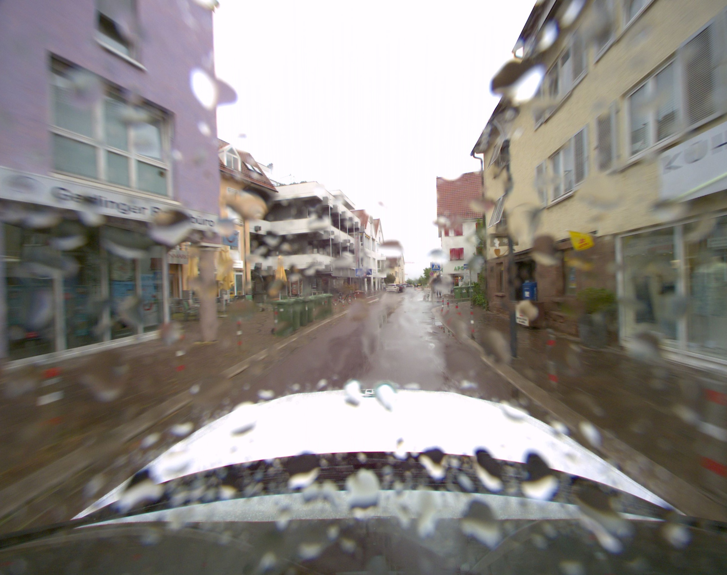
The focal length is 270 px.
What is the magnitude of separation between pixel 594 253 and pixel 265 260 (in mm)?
26044

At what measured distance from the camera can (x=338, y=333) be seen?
8839 millimetres

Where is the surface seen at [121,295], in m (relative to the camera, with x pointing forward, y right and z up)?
(6.93, -6.30, -0.25)

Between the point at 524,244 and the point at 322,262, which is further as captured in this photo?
the point at 322,262

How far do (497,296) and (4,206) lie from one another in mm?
14651

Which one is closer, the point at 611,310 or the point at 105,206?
the point at 105,206

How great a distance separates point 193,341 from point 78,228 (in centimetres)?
389

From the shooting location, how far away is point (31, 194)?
4.57m

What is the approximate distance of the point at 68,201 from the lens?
4.95 m

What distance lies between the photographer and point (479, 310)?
13.9 metres

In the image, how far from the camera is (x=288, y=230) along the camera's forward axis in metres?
27.4

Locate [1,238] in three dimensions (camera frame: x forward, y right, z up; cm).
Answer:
(437, -589, 75)

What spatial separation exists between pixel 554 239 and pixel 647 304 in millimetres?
2937

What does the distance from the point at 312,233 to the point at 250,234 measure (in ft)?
20.5

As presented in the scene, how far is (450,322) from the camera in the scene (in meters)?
11.0

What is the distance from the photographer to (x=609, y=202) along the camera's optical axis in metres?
5.90

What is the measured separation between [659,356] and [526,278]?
647 cm

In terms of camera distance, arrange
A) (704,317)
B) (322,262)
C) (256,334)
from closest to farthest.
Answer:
1. (704,317)
2. (256,334)
3. (322,262)

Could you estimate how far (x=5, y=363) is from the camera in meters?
4.36

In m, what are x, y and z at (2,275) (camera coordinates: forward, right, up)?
(4.38, -5.90, 0.17)

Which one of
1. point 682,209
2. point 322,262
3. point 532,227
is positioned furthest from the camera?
point 322,262

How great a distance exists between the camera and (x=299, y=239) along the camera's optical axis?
28.8m

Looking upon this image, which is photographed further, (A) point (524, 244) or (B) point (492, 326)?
(A) point (524, 244)
